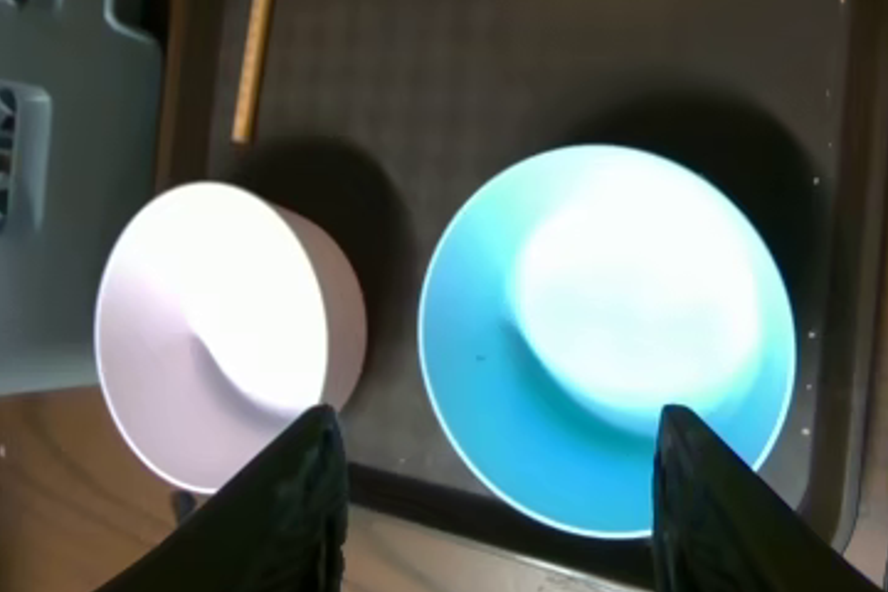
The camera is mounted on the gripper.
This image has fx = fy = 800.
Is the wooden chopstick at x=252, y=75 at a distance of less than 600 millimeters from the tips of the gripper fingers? Yes
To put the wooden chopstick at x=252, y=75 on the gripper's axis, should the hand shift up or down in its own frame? Down
